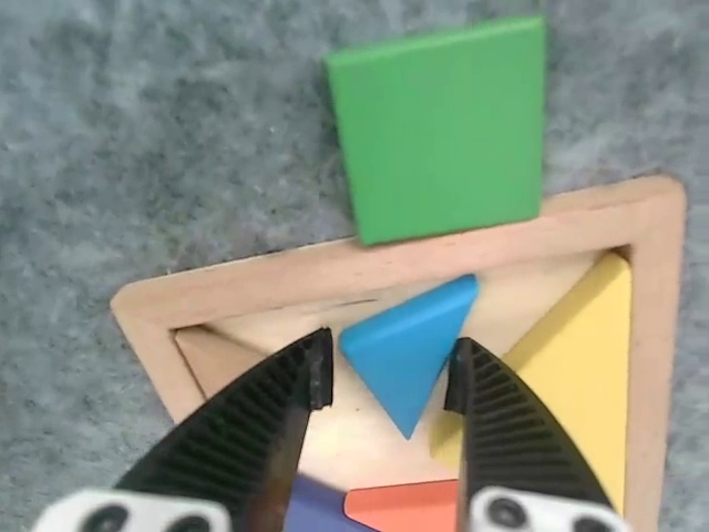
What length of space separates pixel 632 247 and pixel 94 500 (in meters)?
0.110

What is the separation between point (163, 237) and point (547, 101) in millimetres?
87

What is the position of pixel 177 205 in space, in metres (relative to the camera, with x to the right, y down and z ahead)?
(-0.041, -0.013, 0.109)

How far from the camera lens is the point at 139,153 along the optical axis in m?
0.103

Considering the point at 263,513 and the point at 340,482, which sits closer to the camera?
the point at 263,513

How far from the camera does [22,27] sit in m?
0.092

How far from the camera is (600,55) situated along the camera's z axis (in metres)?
0.094

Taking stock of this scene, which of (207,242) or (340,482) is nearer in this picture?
(207,242)

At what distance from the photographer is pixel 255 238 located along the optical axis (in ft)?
0.370

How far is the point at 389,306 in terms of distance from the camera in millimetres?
125

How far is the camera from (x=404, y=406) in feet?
0.447

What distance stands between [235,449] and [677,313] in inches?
4.25

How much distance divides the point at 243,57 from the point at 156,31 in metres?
0.016

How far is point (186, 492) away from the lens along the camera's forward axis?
7.9 cm

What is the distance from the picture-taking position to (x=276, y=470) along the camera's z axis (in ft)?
0.297

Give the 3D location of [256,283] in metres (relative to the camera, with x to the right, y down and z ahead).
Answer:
(-0.024, 0.004, 0.113)

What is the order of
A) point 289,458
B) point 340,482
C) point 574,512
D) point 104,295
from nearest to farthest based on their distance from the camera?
point 574,512 → point 289,458 → point 104,295 → point 340,482

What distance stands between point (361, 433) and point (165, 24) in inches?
4.58

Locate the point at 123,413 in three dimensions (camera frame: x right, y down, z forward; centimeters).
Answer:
(-6.9, 4.2, 14.3)

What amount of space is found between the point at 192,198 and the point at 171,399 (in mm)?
57

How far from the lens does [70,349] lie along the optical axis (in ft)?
0.428

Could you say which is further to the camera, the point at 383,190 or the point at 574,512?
the point at 383,190

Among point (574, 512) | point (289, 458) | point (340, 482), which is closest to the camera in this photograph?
point (574, 512)
